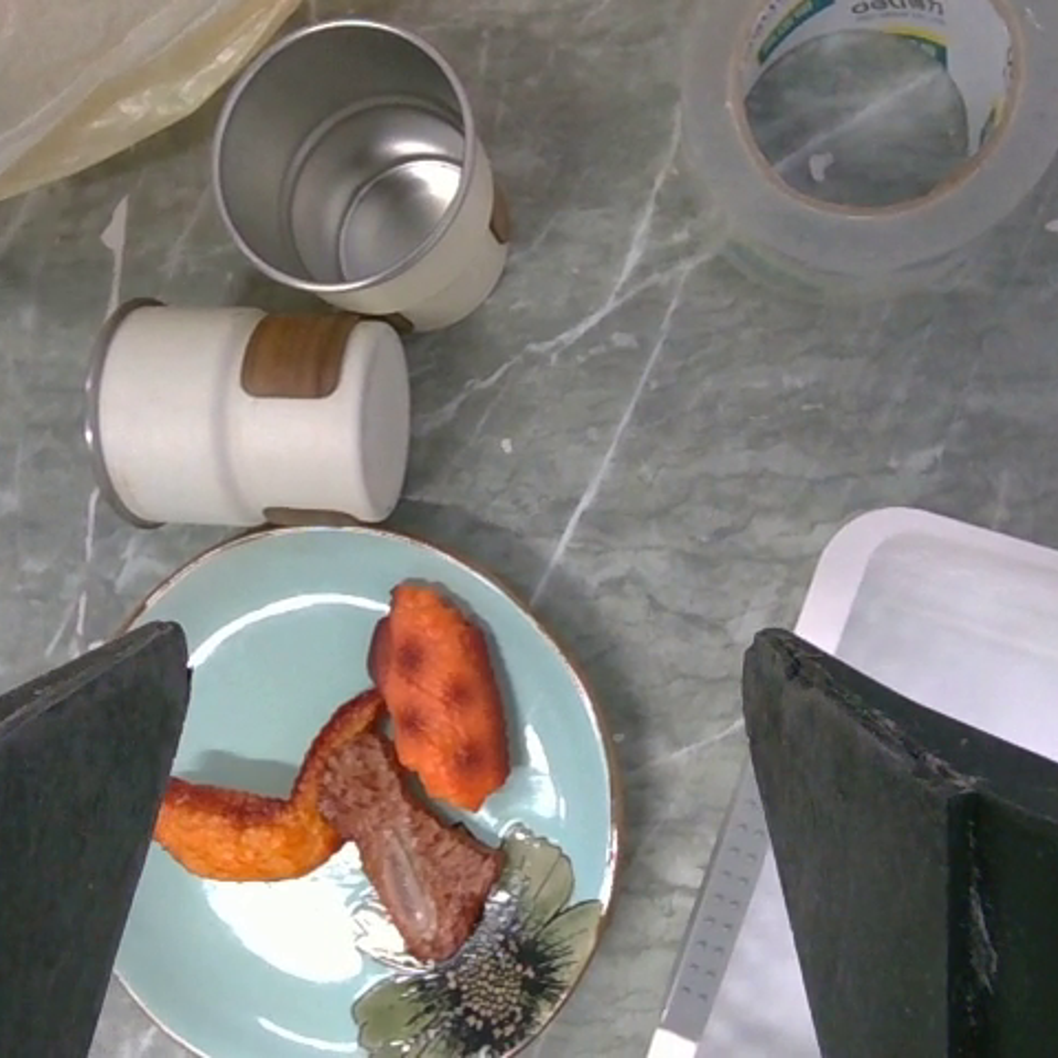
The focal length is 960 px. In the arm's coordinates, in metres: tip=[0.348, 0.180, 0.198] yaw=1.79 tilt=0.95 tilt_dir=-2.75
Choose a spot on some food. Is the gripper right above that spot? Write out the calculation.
Food: at (426, 660)
Going straight down, the gripper lands at: (613, 608)
Error right in the image ≈ -0.058 m
Error up in the image ≈ -0.016 m
Image right, in the arm's axes = (cos(yaw), sin(yaw)) = (cos(1.79), sin(1.79)) = (-0.217, 0.976)
Image up, in the arm's axes = (-sin(yaw), cos(yaw)) = (-0.976, -0.217)
Move = error right * image right + error up * image up = -0.058 * (-0.217, 0.976) + (-0.016) * (-0.976, -0.217) = (0.028, -0.053) m
Target = tip + move = (0.348, 0.180) + (0.028, -0.053) = (0.376, 0.127) m
Length of the move = sqrt(0.028^2 + (-0.053)^2) = 0.060 m
Lined up (within 0.02 m)? 0.060 >= 0.02, so no
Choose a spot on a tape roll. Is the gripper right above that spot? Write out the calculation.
Tape roll: at (810, 243)
Going straight down, the gripper lands at: (613, 608)
Error right in the image ≈ 0.064 m
Error up in the image ≈ 0.108 m
Image right, in the arm's axes = (cos(yaw), sin(yaw)) = (cos(1.79), sin(1.79)) = (-0.217, 0.976)
Image up, in the arm's axes = (-sin(yaw), cos(yaw)) = (-0.976, -0.217)
Move = error right * image right + error up * image up = 0.064 * (-0.217, 0.976) + 0.108 * (-0.976, -0.217) = (-0.119, 0.039) m
Target = tip + move = (0.348, 0.180) + (-0.119, 0.039) = (0.229, 0.219) m
Length of the move = sqrt((-0.119)^2 + 0.039^2) = 0.125 m
Lined up (within 0.02 m)? 0.125 >= 0.02, so no
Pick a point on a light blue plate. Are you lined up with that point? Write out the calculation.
Light blue plate: at (272, 970)
Going straight down, the gripper lands at: (613, 608)
Error right in the image ≈ -0.122 m
Error up in the image ≈ -0.131 m
Image right, in the arm's axes = (cos(yaw), sin(yaw)) = (cos(1.79), sin(1.79)) = (-0.217, 0.976)
Image up, in the arm's axes = (-sin(yaw), cos(yaw)) = (-0.976, -0.217)
Move = error right * image right + error up * image up = -0.122 * (-0.217, 0.976) + (-0.131) * (-0.976, -0.217) = (0.154, -0.091) m
Target = tip + move = (0.348, 0.180) + (0.154, -0.091) = (0.502, 0.089) m
Length of the move = sqrt(0.154^2 + (-0.091)^2) = 0.179 m
Lined up (within 0.02 m)? 0.179 >= 0.02, so no
